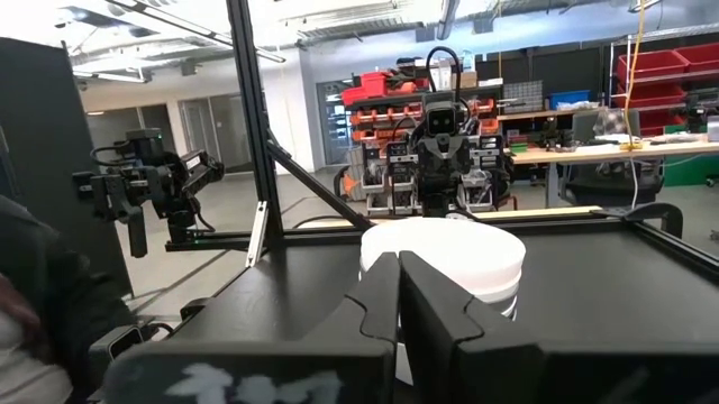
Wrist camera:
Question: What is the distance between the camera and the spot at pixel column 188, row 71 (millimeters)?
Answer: Around 4951 mm.

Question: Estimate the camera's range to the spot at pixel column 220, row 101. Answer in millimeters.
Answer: Around 5012 mm.

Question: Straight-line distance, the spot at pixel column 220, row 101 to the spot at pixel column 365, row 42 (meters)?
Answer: Around 2.171 m.

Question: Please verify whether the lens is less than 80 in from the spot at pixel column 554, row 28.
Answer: No.

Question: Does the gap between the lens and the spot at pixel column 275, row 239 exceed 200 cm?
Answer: No.

